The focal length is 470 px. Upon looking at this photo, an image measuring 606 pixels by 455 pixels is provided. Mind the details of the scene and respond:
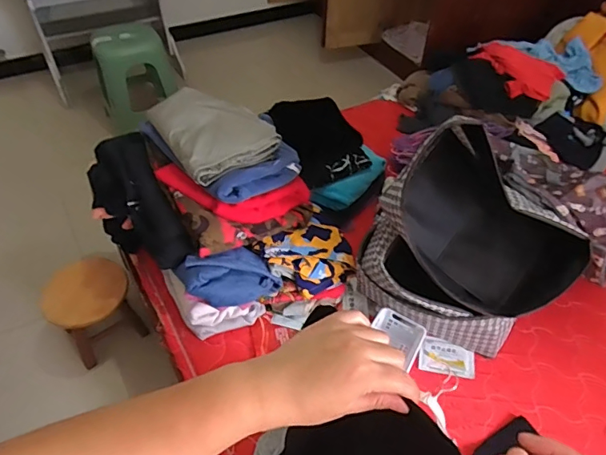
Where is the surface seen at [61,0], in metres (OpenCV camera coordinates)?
(-0.995, -0.938, 2.021)

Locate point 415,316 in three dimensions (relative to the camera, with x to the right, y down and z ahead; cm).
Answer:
(26.8, 21.2, 110.9)

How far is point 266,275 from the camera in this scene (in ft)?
3.881

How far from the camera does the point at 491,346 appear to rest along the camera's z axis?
1127mm

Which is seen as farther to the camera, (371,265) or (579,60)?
(579,60)

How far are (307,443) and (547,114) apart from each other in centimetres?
135.2

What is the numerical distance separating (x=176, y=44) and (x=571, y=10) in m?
1.940

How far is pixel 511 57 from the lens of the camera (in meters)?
1.623

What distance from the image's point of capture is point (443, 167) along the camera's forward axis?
1114 mm

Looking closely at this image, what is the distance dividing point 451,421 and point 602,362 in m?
0.440

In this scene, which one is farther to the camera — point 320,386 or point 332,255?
point 332,255

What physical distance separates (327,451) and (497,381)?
49.3 cm

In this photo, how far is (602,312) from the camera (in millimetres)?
1222

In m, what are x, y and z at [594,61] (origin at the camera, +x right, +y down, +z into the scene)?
(1.100, -0.627, 1.726)

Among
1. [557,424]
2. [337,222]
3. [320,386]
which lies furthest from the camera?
[337,222]

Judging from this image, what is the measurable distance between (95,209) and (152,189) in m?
0.199

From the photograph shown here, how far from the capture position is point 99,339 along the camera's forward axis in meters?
1.566

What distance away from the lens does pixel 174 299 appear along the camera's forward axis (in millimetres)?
1265

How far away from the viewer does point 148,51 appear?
6.823 feet

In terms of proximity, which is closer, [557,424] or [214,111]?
[557,424]

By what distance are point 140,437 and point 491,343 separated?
3.152 ft

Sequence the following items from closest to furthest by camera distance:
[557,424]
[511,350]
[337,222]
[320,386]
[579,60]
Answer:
[320,386] → [557,424] → [511,350] → [337,222] → [579,60]

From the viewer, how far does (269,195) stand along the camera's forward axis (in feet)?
3.925
